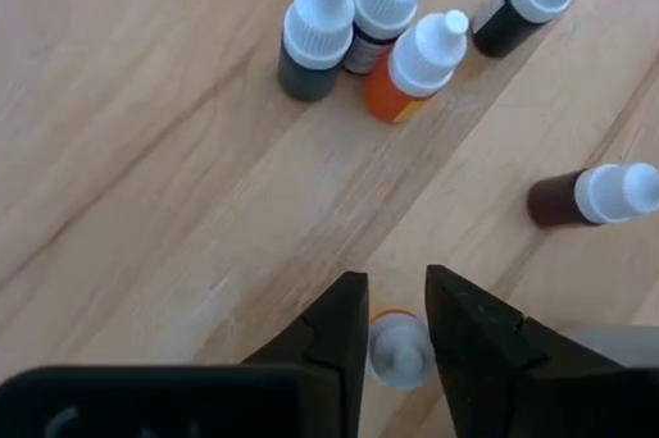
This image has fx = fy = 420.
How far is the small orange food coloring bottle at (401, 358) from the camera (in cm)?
10.2
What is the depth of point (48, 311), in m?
0.111
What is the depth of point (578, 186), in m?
0.127
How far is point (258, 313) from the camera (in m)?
0.124
